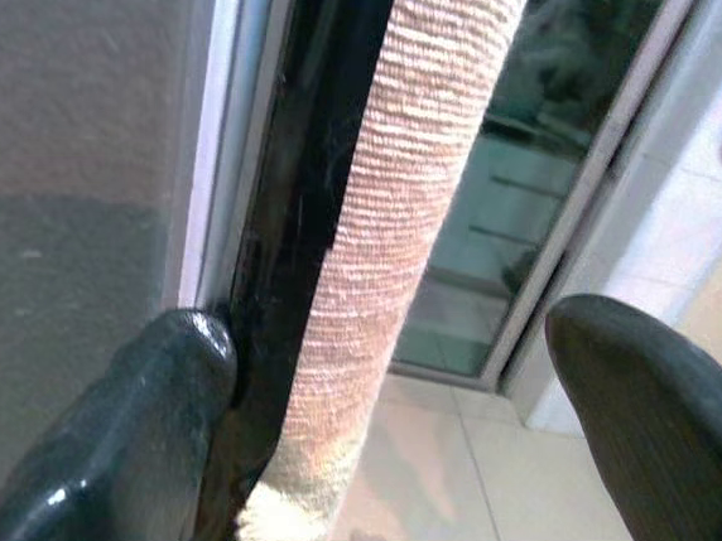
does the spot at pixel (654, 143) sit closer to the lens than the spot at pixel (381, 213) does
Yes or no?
no
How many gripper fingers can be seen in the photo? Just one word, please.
Two
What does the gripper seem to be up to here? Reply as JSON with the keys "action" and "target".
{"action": "reaching to grasp, perhaps to move a door", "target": "long upright bar that looks like a door handle"}
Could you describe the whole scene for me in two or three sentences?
A tilted close-up shows a long bar, black on one side and covered in ridged beige cord-like material on the other, between dark gripper fingers. Behind it are glass panels with metallic frames, and pale floor tiles can be seen below. The glass on the right shows blurry, greenish shapes that are hard to make out.
